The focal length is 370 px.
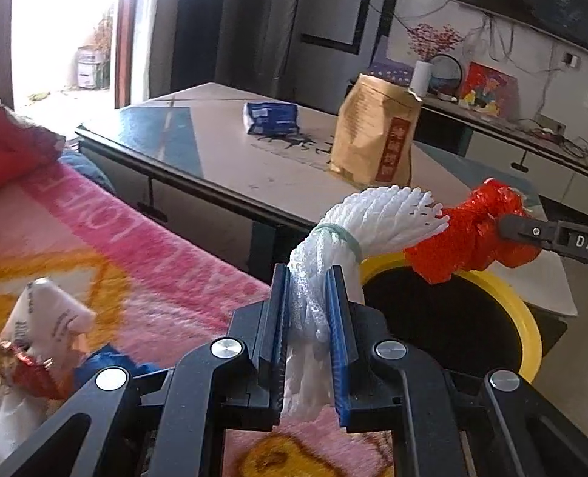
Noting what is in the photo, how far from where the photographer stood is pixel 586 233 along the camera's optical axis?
0.166 meters

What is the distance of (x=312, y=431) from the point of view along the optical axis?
23.9 centimetres

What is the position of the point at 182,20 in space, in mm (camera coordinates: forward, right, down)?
(1567, -573, -1061)

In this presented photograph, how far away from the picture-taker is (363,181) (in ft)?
2.682

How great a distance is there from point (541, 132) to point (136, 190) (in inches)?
83.51

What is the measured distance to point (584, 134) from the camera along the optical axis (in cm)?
172.5

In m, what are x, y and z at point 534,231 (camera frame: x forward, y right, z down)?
(0.222, 0.167, 0.000)

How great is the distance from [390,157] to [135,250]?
0.562 metres

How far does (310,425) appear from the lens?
24.2 centimetres

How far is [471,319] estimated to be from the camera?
514mm

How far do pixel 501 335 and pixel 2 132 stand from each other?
29.32 inches

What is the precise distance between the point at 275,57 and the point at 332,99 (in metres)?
0.516

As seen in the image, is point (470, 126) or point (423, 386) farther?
point (470, 126)

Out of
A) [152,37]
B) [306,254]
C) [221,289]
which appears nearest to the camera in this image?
[306,254]

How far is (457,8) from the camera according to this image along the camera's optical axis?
1739 millimetres

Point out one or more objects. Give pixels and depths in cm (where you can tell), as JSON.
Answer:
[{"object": "yellow-rimmed bin", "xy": [523, 321], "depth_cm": 43.0}, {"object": "red bag", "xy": [469, 236], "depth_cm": 25.1}, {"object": "white foam net sleeve", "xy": [372, 221]}, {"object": "pink blanket", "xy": [165, 248], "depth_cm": 36.9}]

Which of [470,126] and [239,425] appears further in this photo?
[470,126]

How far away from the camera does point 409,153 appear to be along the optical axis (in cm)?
76.1
